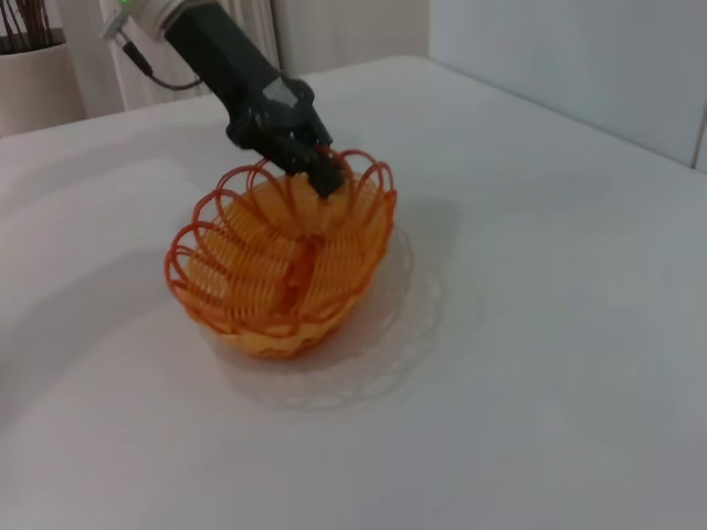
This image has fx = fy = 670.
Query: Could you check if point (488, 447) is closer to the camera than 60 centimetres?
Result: yes
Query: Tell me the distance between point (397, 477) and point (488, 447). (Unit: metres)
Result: 0.043 metres
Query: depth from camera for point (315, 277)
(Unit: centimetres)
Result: 39.4 centimetres
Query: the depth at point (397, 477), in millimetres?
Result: 285 millimetres
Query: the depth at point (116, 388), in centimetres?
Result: 34.8 centimetres
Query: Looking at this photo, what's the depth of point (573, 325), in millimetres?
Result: 361 millimetres
